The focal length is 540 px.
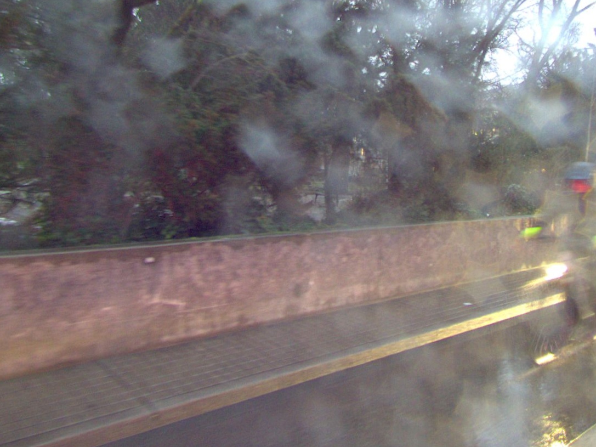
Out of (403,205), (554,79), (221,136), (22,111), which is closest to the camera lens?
(22,111)

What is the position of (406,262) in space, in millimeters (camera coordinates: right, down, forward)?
(1283, 446, 6561)

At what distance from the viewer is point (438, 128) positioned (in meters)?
9.04

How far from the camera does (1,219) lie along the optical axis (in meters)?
6.65

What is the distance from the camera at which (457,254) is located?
731cm

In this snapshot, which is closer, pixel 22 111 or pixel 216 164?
pixel 22 111

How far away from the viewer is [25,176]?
5653 millimetres

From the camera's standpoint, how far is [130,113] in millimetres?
5909

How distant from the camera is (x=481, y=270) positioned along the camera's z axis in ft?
25.3

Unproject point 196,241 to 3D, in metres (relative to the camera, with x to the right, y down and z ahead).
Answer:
(-1.21, 0.19, 6.43)

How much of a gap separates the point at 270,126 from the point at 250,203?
3.31ft

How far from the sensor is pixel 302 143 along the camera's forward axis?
22.6ft

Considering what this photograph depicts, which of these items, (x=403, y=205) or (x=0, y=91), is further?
(x=403, y=205)

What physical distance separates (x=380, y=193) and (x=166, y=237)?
3.93 meters

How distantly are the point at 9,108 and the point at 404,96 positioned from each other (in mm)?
5247

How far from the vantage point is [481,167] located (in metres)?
10.0

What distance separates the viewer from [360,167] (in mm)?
8955

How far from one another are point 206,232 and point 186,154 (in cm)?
95

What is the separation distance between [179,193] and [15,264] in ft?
6.89

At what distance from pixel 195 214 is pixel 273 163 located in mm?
1118

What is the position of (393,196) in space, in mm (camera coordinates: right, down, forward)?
(1533, -419, 8736)

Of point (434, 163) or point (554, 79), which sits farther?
point (554, 79)

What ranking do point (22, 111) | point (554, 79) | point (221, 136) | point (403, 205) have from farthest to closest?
point (554, 79)
point (403, 205)
point (221, 136)
point (22, 111)
